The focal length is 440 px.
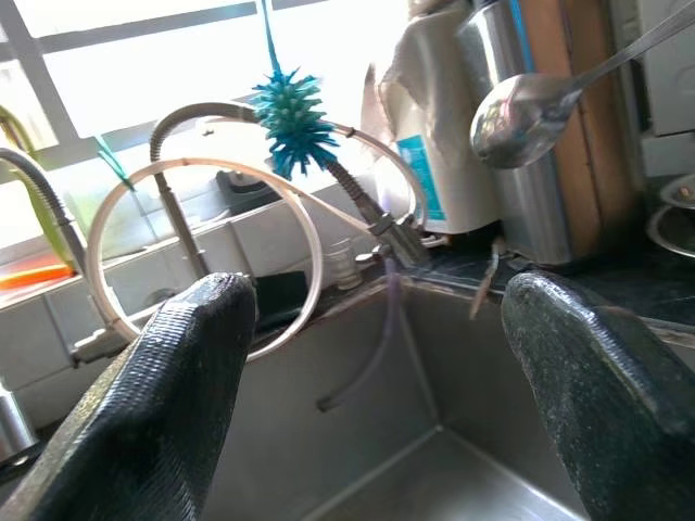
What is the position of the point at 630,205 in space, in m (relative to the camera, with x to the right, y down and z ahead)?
(0.243, -0.048, 0.376)

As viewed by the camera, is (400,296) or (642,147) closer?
(642,147)

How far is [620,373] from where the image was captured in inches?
2.44

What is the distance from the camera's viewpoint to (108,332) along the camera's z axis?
41.6 cm

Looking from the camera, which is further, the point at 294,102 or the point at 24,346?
the point at 24,346

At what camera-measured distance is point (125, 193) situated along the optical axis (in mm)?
428

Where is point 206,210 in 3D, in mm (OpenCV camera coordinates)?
(-184, -65, 550)

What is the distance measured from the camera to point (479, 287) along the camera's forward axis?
40.8cm

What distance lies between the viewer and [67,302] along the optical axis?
0.429m

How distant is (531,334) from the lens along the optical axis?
9.0 cm

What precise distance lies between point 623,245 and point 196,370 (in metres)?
0.408

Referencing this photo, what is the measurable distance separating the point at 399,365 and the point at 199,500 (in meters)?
0.498

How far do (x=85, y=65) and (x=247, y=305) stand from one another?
1.762 ft

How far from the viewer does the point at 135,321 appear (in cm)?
42.2

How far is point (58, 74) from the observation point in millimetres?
463

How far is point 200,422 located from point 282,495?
0.492 meters

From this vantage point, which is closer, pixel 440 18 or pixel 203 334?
pixel 203 334
